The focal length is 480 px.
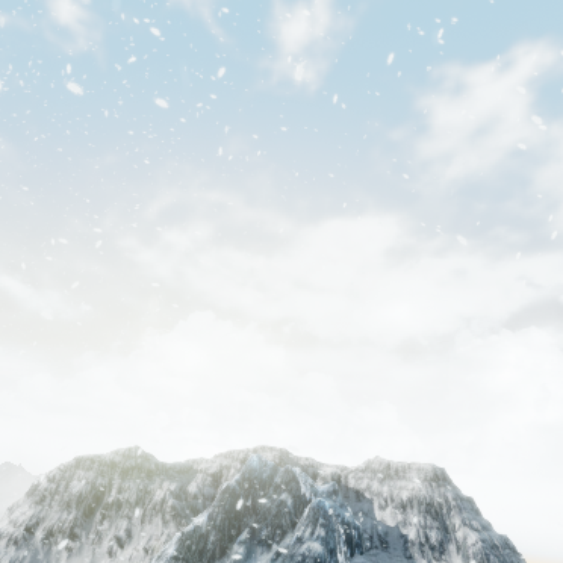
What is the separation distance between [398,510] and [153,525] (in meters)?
9.18

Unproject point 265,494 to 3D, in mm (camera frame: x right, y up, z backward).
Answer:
(-610, -7935, -16863)

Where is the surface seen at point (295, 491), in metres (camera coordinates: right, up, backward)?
(0.49, -7.83, -17.01)

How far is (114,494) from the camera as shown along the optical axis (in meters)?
17.9

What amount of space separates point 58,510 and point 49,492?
40.4 inches

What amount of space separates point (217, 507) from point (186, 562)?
93.0 inches

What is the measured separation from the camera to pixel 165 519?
17.1 meters

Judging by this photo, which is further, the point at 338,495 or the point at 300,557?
the point at 338,495

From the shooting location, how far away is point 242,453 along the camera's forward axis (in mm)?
21786

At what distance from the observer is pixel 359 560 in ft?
48.0

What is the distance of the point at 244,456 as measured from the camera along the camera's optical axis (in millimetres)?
21594

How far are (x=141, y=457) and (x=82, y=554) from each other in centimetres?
492

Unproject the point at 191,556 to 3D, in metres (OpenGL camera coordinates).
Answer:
(-2.82, -8.70, -13.82)

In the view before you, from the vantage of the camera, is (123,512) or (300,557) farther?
(123,512)

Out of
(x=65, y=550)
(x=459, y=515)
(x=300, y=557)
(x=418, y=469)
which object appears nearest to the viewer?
(x=300, y=557)

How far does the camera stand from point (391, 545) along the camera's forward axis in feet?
52.2

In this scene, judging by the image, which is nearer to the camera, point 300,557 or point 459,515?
point 300,557

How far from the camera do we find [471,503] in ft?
58.9

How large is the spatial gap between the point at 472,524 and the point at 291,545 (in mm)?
6760

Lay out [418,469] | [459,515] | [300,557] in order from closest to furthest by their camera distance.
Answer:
[300,557] → [459,515] → [418,469]

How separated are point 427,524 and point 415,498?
1.06 meters

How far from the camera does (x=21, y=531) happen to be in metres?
15.6

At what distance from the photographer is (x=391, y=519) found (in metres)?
17.1
